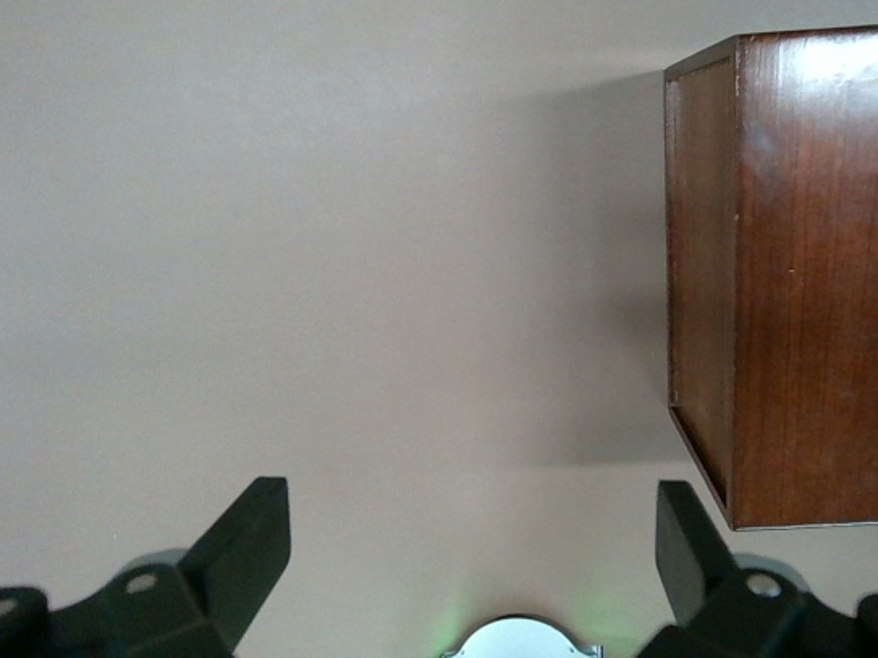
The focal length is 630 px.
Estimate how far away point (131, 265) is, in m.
0.64
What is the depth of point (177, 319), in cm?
65.5
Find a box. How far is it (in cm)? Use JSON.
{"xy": [862, 270], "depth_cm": 41.2}
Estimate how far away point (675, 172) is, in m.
0.58
